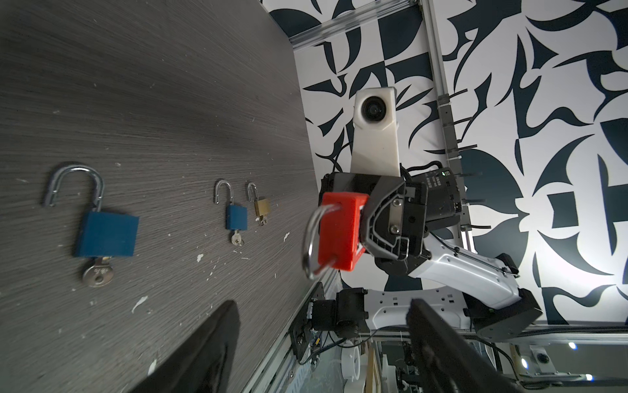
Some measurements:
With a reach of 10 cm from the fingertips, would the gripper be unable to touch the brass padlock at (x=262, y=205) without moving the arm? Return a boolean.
True
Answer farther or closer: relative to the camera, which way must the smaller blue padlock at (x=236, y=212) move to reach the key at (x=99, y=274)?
Closer
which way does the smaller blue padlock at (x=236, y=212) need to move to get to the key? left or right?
Left
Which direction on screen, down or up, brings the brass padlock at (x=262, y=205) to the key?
Down
